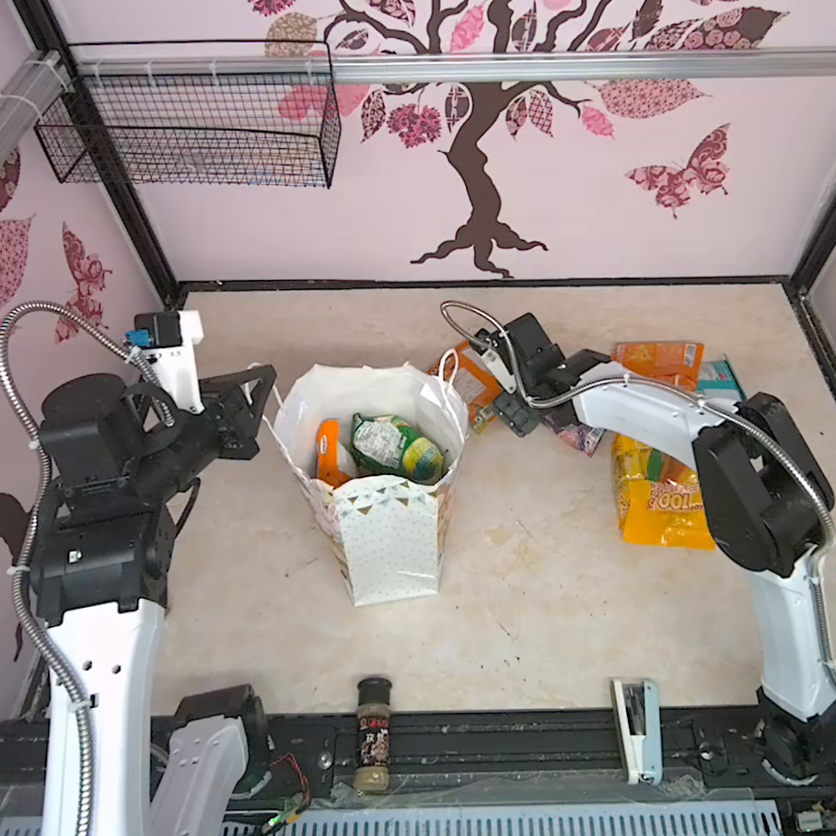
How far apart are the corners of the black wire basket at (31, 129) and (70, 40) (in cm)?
16.7
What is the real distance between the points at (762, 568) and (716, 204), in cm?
78.4
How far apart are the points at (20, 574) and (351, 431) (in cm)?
44.8
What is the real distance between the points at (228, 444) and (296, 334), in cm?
58.1
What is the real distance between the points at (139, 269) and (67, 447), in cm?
78.6
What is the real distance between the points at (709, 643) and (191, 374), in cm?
70.2
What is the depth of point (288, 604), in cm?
86.7
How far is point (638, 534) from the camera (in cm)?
90.6
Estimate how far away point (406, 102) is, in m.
1.006
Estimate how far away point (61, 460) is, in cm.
46.9
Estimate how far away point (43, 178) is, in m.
0.864
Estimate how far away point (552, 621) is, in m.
0.858
